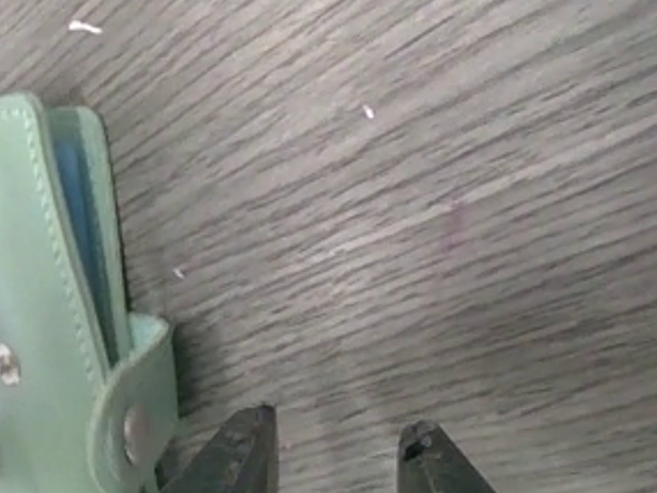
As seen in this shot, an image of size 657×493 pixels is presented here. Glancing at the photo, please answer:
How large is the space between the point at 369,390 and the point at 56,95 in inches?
3.64

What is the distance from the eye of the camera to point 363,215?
0.538 feet

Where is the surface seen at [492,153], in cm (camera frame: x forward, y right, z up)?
(14.7, 2.4, 1.3)

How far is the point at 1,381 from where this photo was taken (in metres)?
0.21

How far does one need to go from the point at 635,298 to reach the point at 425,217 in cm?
3.6

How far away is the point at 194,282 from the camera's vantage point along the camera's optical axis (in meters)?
0.19

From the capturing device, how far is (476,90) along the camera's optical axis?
0.481 ft

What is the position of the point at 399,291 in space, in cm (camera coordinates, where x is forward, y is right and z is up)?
(16.2, 1.2, -0.8)

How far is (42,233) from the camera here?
19.5cm

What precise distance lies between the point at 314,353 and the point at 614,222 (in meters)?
0.06

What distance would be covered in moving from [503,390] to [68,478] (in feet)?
0.34

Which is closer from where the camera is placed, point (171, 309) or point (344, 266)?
point (344, 266)

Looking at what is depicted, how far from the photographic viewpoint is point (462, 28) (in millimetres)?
147

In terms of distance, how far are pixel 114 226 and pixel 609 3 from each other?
0.11 metres

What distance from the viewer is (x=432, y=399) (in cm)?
16.2

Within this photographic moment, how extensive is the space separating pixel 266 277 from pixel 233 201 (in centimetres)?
1.5

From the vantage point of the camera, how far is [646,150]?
0.433 feet

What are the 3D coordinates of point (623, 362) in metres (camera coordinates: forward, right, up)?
(0.139, 0.042, -0.017)

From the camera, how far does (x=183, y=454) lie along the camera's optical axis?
8.09 inches
